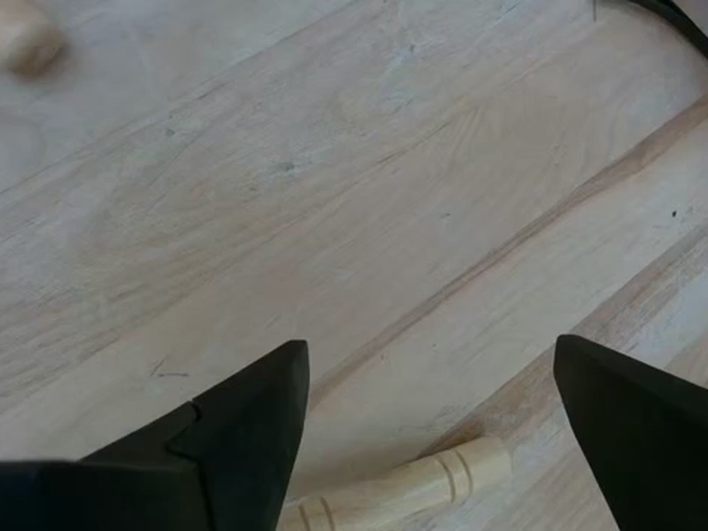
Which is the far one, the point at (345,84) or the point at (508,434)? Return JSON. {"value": "point at (508,434)"}
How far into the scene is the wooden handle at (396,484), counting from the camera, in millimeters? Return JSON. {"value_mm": 153}
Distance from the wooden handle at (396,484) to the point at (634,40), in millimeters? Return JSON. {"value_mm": 185}
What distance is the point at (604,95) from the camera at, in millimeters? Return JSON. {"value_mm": 175}
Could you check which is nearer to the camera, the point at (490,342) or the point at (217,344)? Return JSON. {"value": "point at (217,344)"}
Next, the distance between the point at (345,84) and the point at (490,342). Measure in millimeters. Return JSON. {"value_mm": 103}
